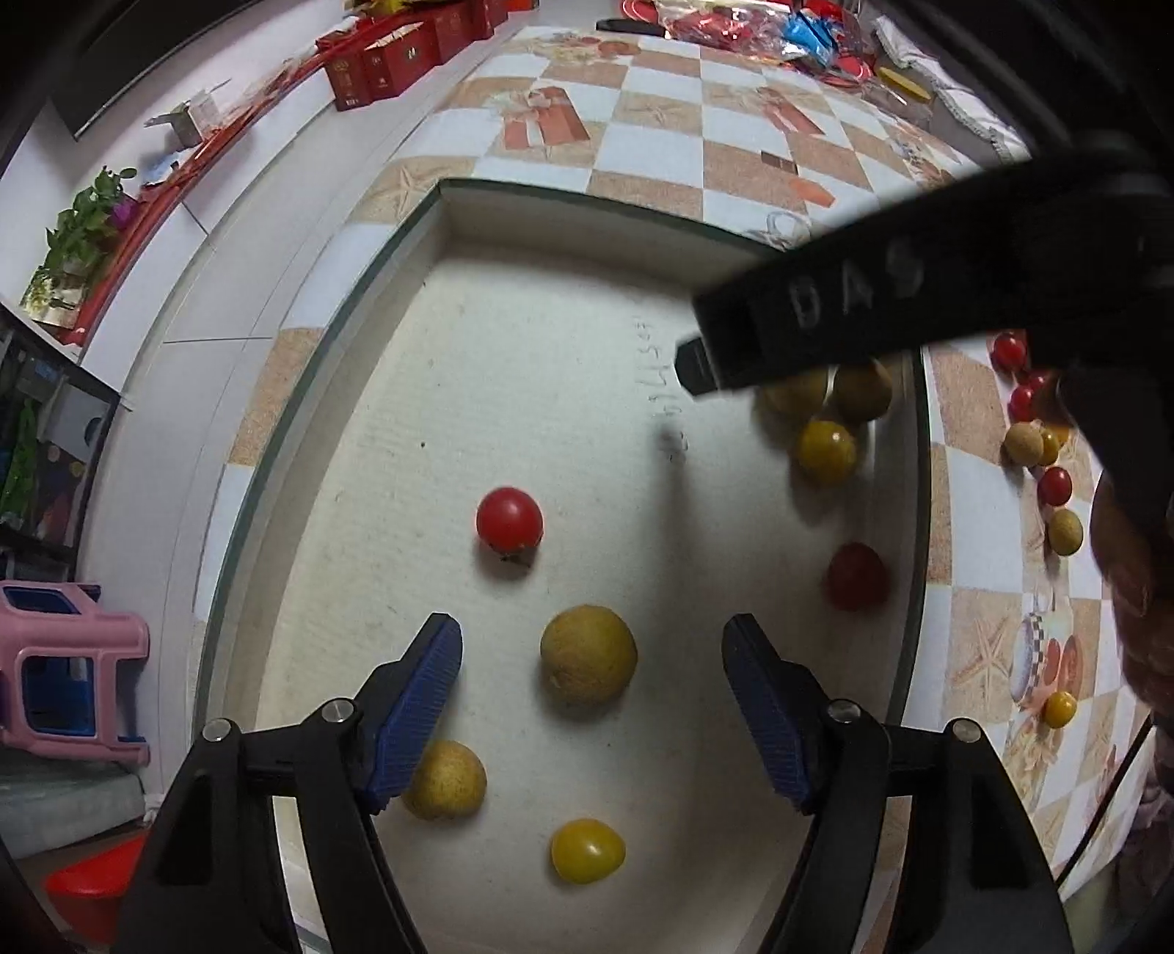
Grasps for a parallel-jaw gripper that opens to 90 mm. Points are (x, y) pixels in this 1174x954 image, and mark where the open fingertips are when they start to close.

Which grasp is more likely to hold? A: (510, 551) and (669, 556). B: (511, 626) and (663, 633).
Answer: B

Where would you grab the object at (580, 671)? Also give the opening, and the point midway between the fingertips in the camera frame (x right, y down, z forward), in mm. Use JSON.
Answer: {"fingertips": [[521, 694], [652, 605]], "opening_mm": 48, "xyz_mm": [-1, 45, 130]}

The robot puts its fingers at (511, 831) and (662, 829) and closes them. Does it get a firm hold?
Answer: Yes

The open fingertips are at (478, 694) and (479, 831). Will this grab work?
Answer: No

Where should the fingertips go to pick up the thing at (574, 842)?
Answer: [[517, 845], [656, 834]]

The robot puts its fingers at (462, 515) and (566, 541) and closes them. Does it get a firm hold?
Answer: Yes

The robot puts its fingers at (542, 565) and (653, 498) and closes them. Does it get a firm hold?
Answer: No

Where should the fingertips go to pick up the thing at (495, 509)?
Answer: [[456, 560], [570, 496]]

